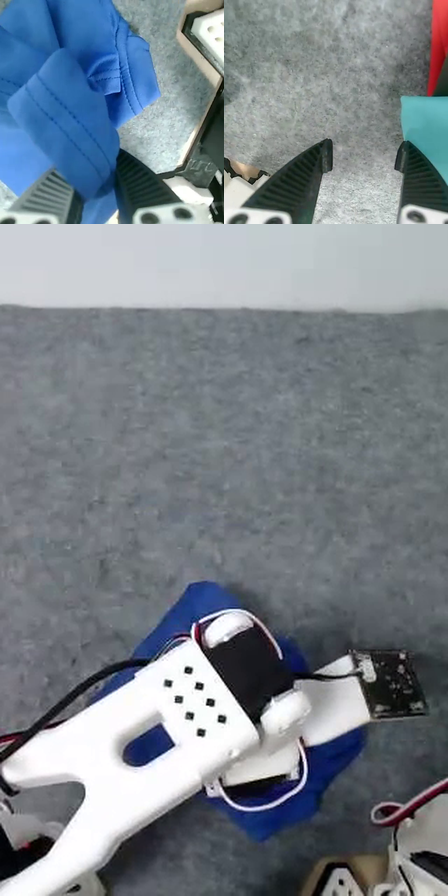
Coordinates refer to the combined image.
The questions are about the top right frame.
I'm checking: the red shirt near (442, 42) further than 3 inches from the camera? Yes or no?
yes
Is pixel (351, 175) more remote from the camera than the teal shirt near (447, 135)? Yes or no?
yes
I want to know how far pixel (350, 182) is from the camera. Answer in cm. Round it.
21
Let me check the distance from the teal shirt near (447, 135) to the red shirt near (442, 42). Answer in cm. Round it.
5
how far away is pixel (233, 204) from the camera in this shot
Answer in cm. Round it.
21
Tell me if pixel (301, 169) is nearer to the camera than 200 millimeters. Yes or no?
yes
